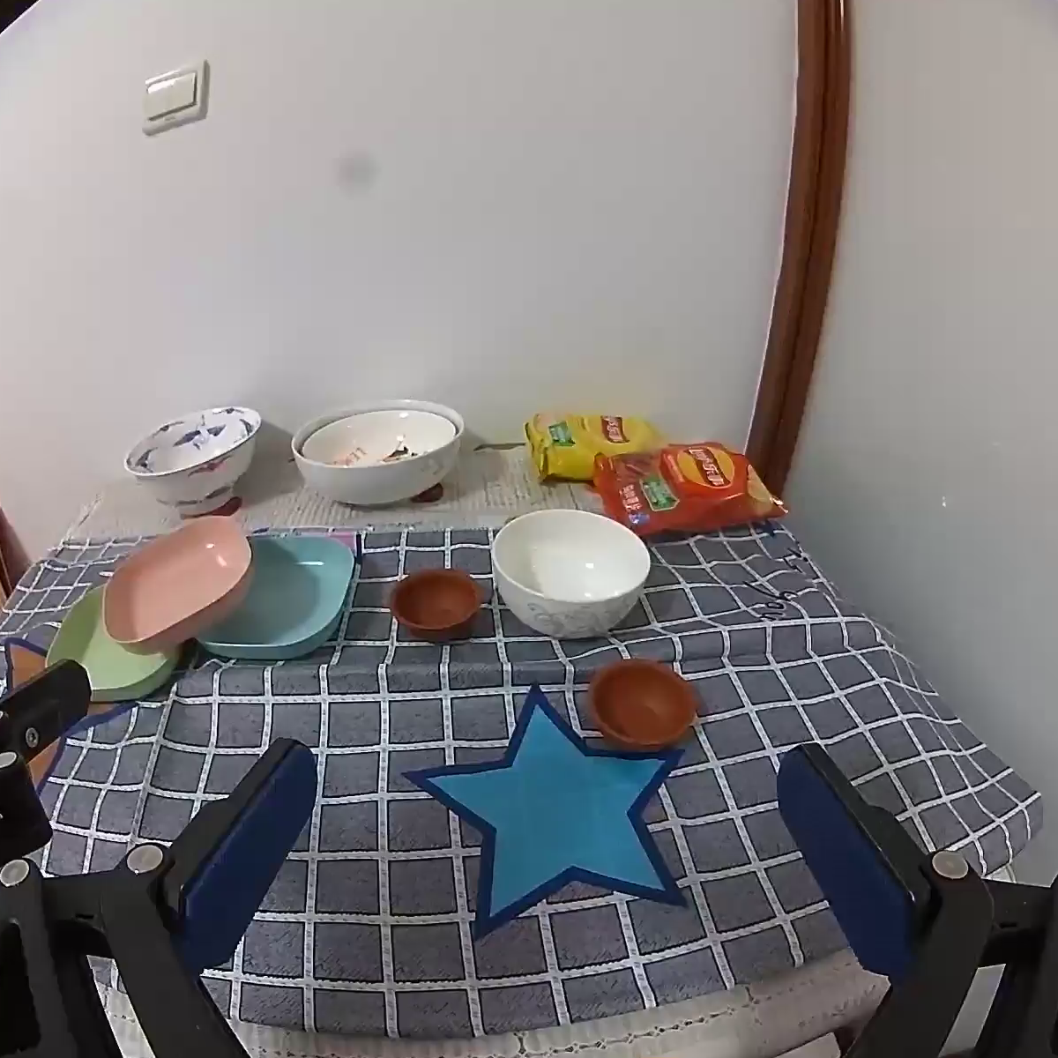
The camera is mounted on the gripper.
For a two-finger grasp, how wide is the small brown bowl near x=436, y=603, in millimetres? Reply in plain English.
I'd estimate 70 millimeters.

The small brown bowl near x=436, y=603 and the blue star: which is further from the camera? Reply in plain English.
The small brown bowl is deeper.

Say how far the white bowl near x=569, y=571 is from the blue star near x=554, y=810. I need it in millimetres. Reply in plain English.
They're about 214 millimeters apart.

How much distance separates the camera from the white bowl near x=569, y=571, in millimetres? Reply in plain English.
Roughly 461 millimeters from the viewpoint.

